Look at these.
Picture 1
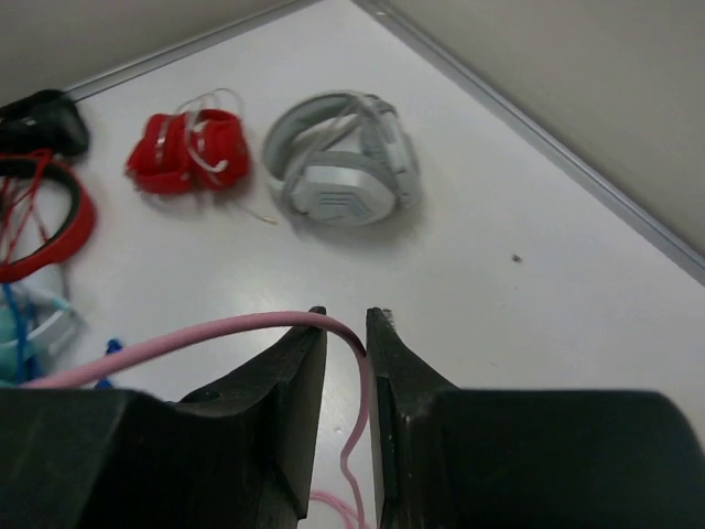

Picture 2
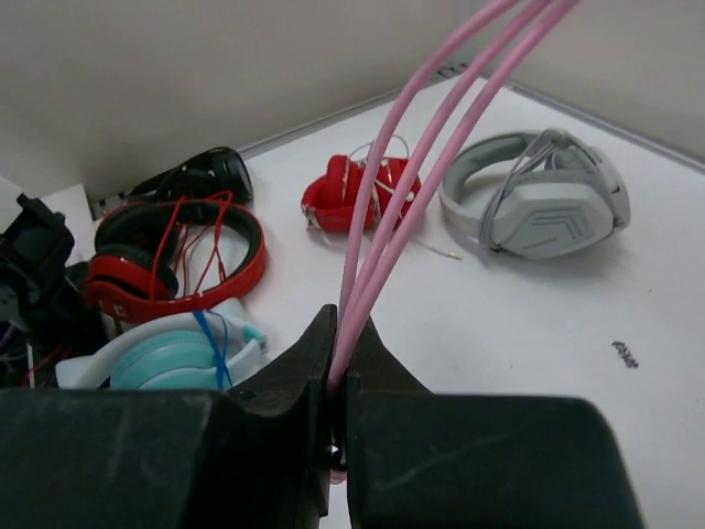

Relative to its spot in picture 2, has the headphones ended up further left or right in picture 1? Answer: left
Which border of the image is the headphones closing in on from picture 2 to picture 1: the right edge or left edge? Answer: left edge
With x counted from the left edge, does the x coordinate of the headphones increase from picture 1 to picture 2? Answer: yes
